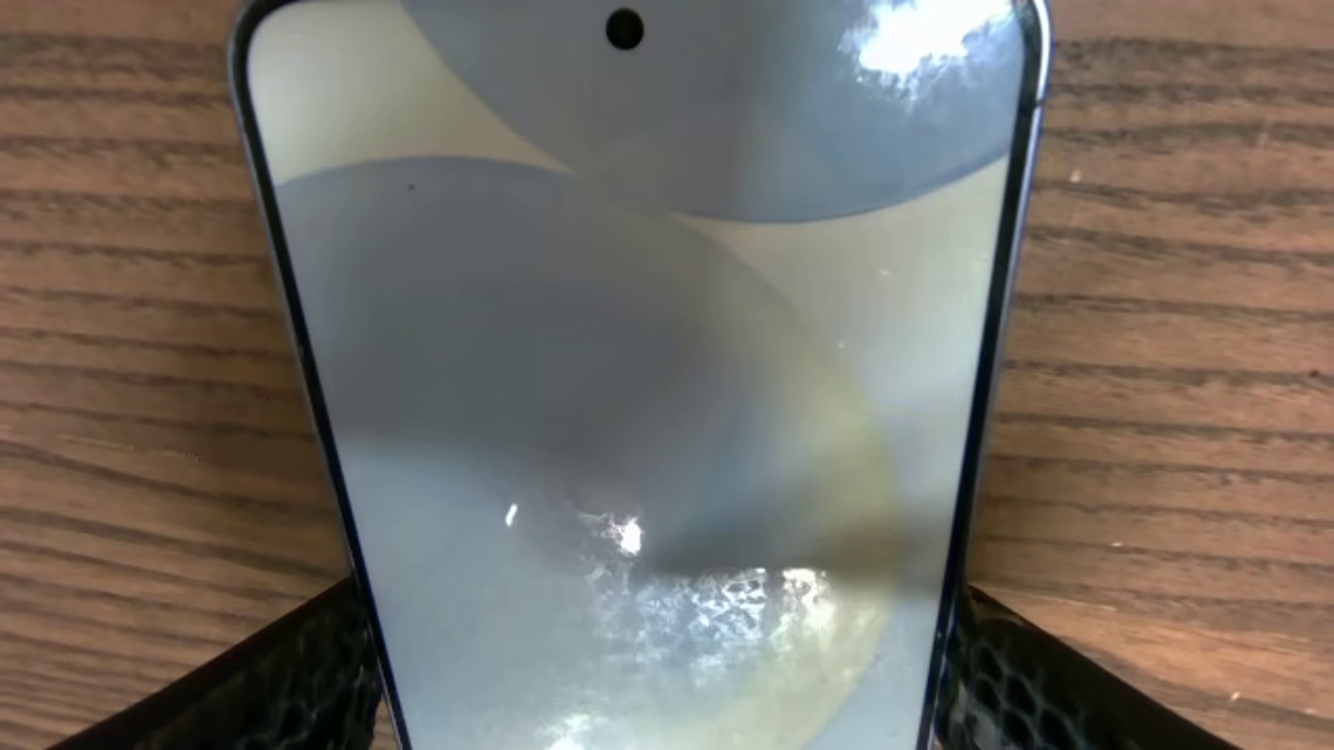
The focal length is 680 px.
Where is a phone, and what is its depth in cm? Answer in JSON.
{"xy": [647, 211], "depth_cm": 6.6}
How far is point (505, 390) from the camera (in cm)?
7.3
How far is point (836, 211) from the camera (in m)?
0.065
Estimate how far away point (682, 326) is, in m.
0.070
